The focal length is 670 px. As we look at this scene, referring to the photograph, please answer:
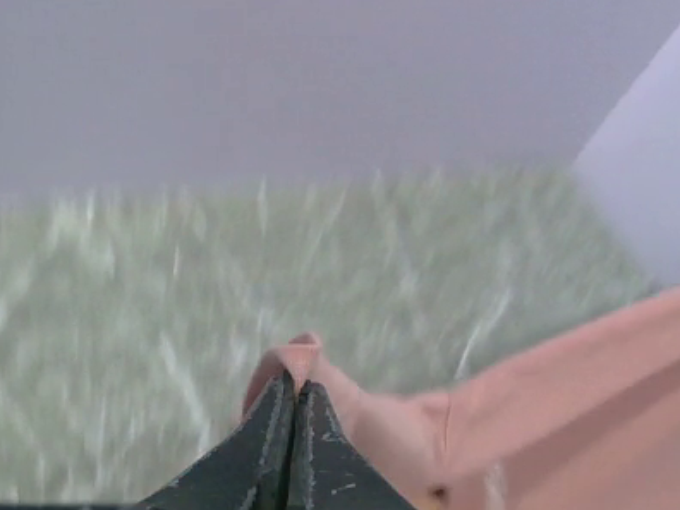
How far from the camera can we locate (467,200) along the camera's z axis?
87.6cm

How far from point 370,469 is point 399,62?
0.648 meters

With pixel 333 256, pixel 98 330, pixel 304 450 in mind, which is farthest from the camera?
pixel 333 256

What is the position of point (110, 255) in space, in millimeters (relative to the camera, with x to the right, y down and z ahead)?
(-211, 0, 617)

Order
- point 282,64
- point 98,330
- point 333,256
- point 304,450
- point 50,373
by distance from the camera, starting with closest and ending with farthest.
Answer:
1. point 304,450
2. point 50,373
3. point 98,330
4. point 282,64
5. point 333,256

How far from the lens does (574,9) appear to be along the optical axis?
0.759 meters

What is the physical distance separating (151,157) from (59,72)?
125 mm

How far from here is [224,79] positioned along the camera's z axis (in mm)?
615

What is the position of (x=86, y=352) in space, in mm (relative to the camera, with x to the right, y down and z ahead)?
(-207, 80, 541)

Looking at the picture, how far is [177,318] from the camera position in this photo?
0.595 m

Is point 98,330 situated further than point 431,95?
No

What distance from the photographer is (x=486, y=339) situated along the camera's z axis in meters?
0.714

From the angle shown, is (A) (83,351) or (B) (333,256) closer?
(A) (83,351)

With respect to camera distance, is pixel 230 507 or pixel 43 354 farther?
pixel 43 354

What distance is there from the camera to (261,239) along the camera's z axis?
2.290 ft

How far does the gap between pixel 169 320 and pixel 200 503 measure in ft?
1.742

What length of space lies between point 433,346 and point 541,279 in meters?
0.214

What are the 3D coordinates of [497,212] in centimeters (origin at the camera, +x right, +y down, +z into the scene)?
(20.3, -5.4, 88.2)

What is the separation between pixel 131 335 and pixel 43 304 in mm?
77

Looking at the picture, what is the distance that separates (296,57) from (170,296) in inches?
9.73

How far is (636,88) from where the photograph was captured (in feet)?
3.006

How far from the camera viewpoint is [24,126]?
557mm

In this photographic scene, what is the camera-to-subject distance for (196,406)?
1.779 feet
